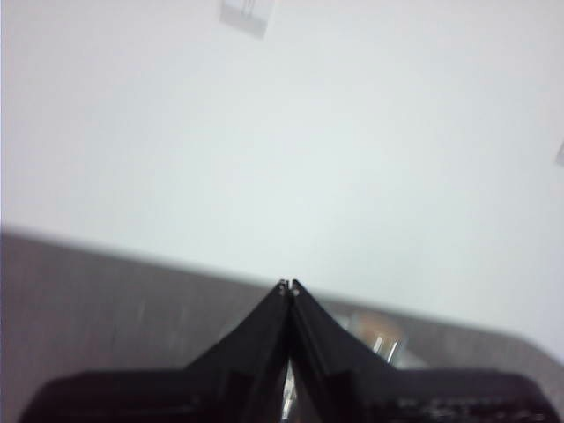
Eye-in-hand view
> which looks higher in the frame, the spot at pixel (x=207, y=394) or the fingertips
the fingertips
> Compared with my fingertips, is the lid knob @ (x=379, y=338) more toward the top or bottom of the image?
bottom
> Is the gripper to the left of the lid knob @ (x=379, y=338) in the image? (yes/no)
yes
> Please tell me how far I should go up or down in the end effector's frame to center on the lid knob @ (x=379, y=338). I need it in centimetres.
13.8 down
